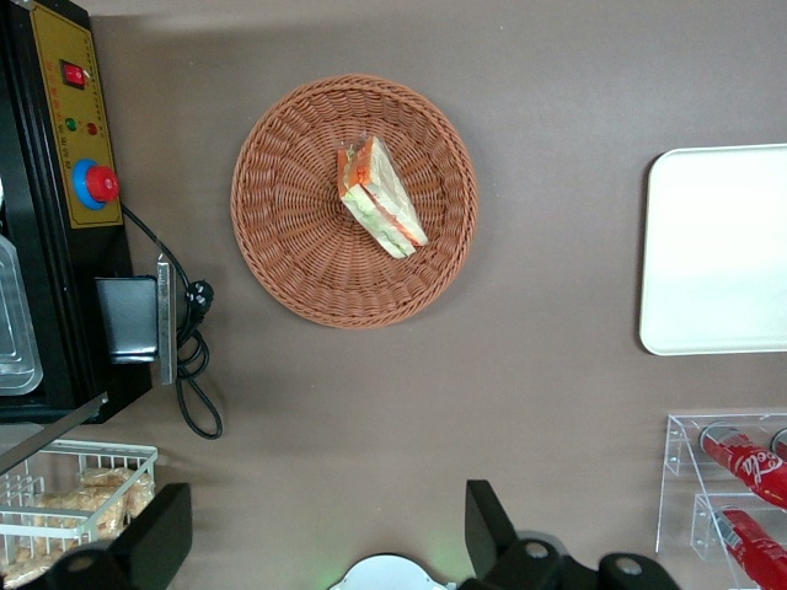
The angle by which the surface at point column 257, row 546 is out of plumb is 90 deg.
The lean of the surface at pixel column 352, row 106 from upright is 37 deg.
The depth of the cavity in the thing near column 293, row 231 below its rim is 41 mm.
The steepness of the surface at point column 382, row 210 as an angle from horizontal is 49 deg.
